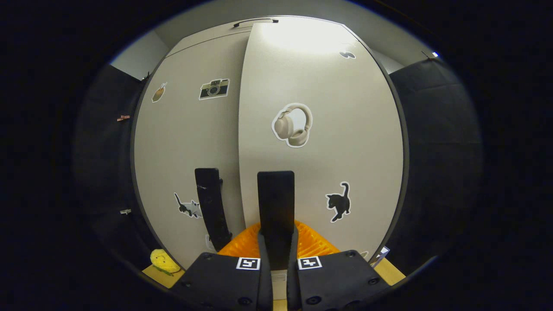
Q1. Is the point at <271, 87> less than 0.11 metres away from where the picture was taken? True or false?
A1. False.

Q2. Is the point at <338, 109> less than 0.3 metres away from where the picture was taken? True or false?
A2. True.

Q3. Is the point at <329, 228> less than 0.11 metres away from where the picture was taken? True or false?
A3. False.

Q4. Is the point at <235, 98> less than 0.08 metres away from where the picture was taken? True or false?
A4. False.

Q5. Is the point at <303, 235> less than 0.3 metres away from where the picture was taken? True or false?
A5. True.

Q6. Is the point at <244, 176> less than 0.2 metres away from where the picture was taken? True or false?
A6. True.

